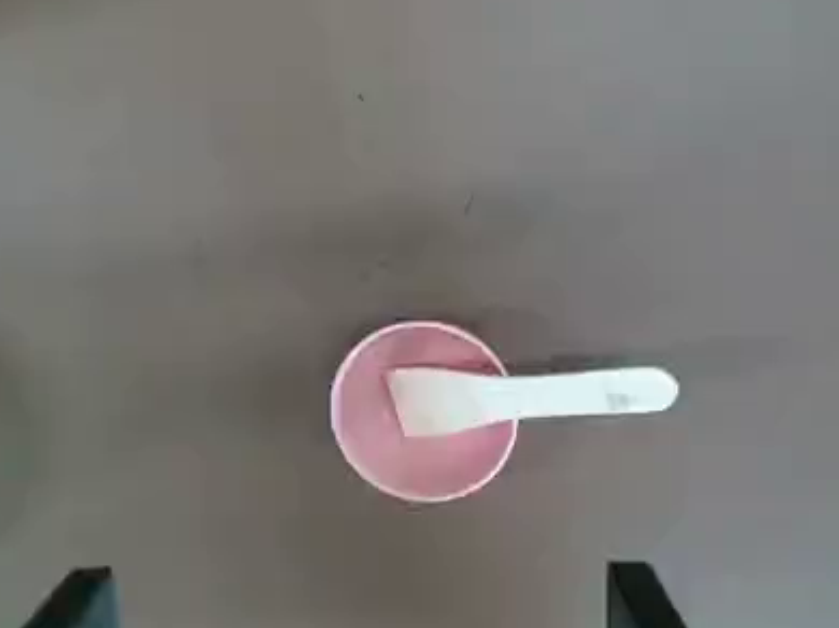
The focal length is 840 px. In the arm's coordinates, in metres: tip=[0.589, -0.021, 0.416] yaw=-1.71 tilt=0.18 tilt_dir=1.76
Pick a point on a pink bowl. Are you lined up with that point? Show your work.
Pink bowl: at (444, 467)
Where the gripper would land: (507, 252)
Offset right in the image ≈ -0.038 m
Offset up in the image ≈ -0.141 m
Image right, in the arm's axes = (cos(yaw), sin(yaw)) = (cos(-1.71), sin(-1.71)) = (-0.139, -0.990)
Image up, in the arm's axes = (-sin(yaw), cos(yaw)) = (0.990, -0.139)
Move = offset right · image right + offset up · image up = -0.038 · (-0.139, -0.990) + (-0.141) · (0.990, -0.139) = (-0.134, 0.057) m
Target = tip + move = (0.589, -0.021) + (-0.134, 0.057) = (0.455, 0.036) m
Distance to move = √((-0.134)² + 0.057²) = 0.146 m
Lined up (within 0.02 m)? 0.146 ≥ 0.02, so no
